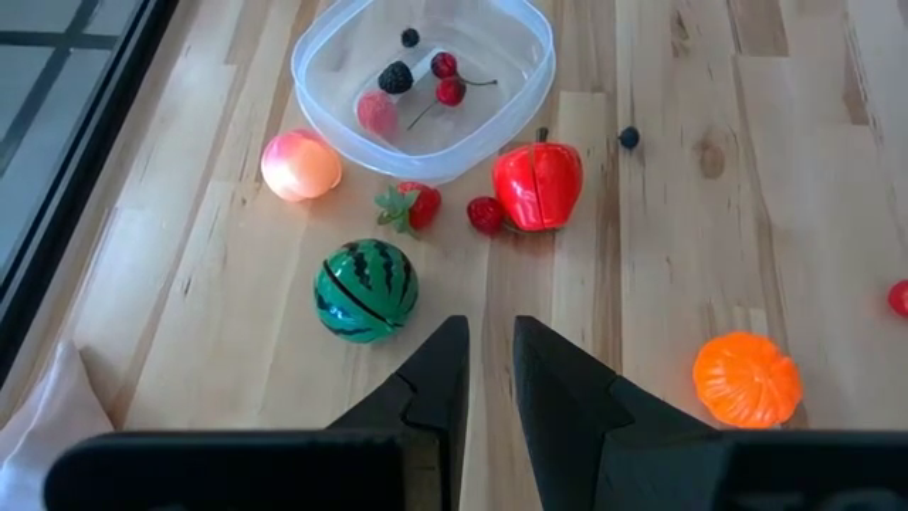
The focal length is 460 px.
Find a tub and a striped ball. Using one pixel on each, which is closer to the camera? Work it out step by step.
Tub: pixel (423, 78), depth ~ 37.5 cm
Striped ball: pixel (366, 290), depth ~ 25.1 cm
Comparison: 25.1 < 37.5
Answer: striped ball
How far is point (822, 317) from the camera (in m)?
0.280
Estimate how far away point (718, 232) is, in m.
0.306
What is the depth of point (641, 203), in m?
0.318
